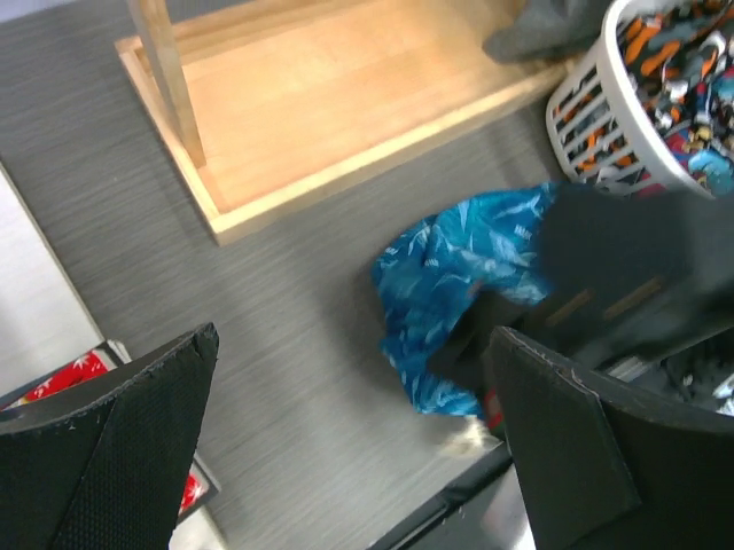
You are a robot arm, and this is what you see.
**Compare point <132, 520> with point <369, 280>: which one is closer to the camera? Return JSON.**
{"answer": "point <132, 520>"}

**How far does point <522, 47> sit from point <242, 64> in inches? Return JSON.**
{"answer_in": 14.4}

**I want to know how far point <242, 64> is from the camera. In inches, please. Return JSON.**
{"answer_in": 21.6}

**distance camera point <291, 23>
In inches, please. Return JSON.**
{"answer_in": 22.5}

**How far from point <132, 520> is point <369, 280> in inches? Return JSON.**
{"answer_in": 17.4}

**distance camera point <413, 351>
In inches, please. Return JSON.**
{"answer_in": 17.8}

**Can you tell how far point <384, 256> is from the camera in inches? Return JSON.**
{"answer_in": 20.4}

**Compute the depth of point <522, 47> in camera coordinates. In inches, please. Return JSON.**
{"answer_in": 23.4}

